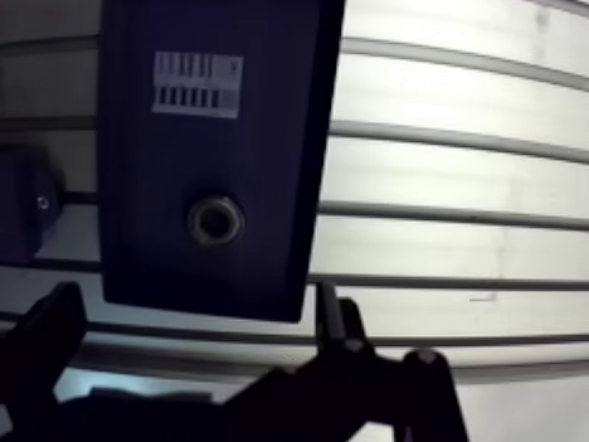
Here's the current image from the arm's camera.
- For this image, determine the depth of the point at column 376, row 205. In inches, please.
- ~12 in
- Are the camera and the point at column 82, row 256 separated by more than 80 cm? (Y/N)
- N
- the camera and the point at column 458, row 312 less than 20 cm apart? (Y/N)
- N
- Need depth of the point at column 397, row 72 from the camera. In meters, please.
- ~0.27 m
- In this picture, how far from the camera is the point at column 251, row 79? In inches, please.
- ~10 in
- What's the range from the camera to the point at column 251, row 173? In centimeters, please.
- ~28 cm
